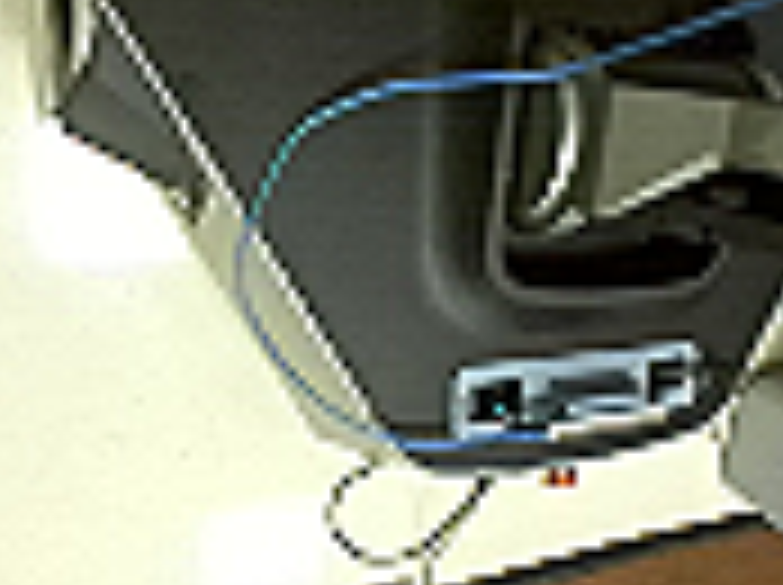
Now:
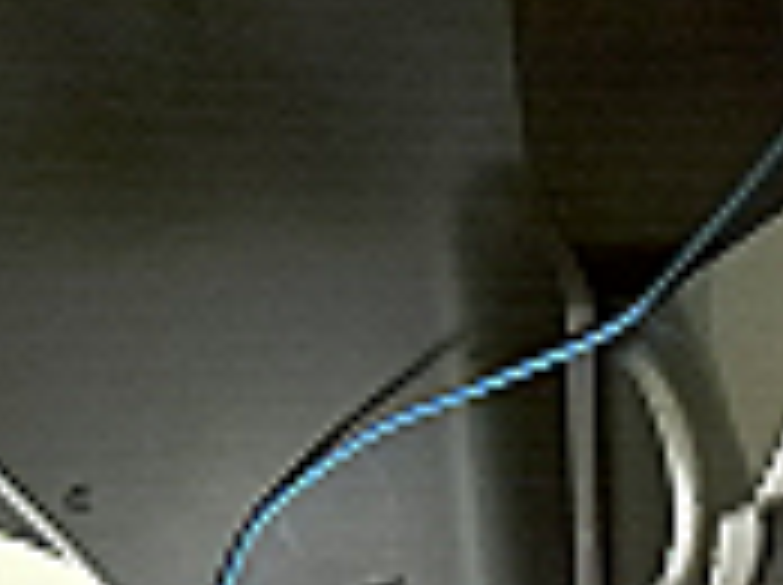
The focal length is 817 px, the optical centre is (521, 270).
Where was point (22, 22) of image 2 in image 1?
out of view
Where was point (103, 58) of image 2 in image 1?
out of view
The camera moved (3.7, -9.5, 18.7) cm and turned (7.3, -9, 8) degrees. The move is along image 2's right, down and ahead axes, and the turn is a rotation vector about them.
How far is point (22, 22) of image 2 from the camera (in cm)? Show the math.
Match in image 1: out of view, so can't triangulate
Depth by eye: about 29.9 cm
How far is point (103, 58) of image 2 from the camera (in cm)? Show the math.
Match in image 1: out of view, so can't triangulate
Depth by eye: about 31.0 cm
